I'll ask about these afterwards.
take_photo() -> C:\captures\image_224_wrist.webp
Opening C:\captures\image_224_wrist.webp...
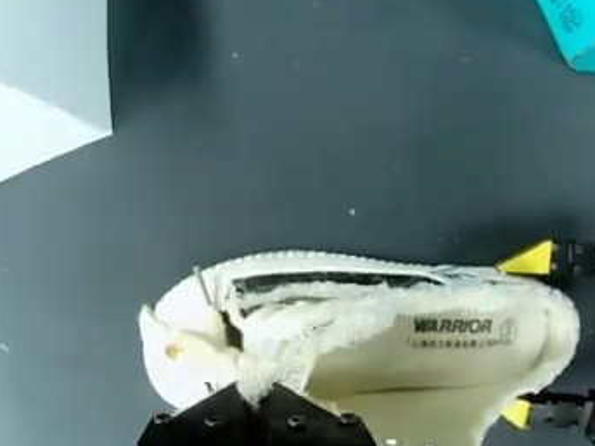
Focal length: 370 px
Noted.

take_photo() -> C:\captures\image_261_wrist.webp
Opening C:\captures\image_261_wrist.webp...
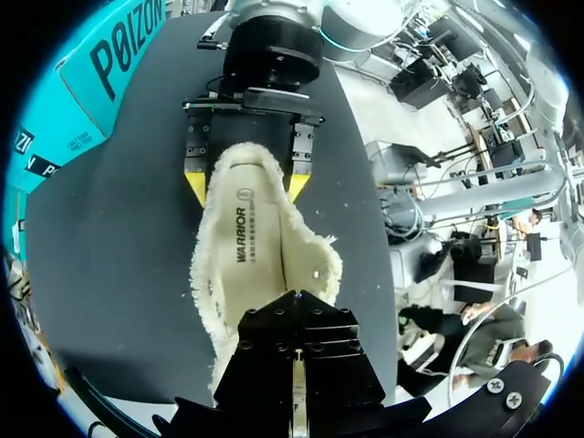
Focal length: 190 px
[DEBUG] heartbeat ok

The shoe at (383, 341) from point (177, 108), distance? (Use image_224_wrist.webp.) Roughly 206mm in a straight line.
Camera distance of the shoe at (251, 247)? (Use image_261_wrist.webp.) Approximately 179mm.
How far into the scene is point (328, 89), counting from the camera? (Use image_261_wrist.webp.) I'd estimate 267mm.
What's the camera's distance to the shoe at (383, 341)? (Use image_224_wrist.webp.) About 201mm.
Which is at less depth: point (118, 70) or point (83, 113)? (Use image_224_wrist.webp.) That would be point (83, 113).
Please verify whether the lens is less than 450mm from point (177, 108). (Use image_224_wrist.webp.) yes
